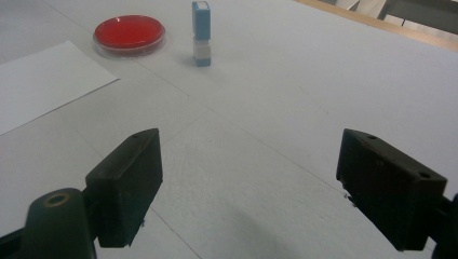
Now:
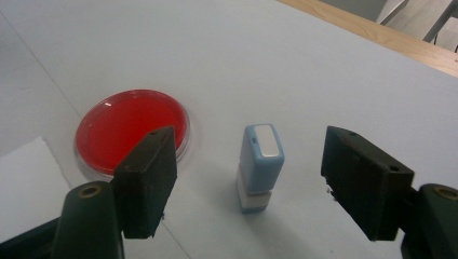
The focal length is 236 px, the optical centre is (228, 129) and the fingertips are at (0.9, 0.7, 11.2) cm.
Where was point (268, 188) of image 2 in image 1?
[206, 36]
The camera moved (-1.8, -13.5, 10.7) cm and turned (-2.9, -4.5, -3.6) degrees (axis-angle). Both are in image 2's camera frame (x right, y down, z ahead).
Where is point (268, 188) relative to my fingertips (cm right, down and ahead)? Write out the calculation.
Same point in image 1: (206, 36)
Lens distortion: small
Without the rotation = (206, 36) rotated by (2.9, 4.5, 3.6) degrees = (231, 22)
Shift in y = 22 - 188 = -166 px
Pixels from centre = 22 - 129 = -107 px
Depth = (focal length × move down - pixels from centre × move ahead) / shift = (236 × (-13.5) - (-107) × 10.7) / (-166) = (-3186 - (-1144.9)) / (-166) = -2041.1 / (-166) = 12.3 cm
Right of the camera = (x - centre x) × depth / focal length = (268 - 228) × 12.3 / 236 = 2.1 cm
Down from the camera = (y - centre y) × depth / focal length = (188 - 129) × 12.3 / 236 = 3.1 cm
Offset = (right, down, depth) - fingertips = (2.1, 3.1, 12.3) - (0.9, 0.7, 11.2) = (1.2, 2.4, 1.1) cm
Between the fingers? no
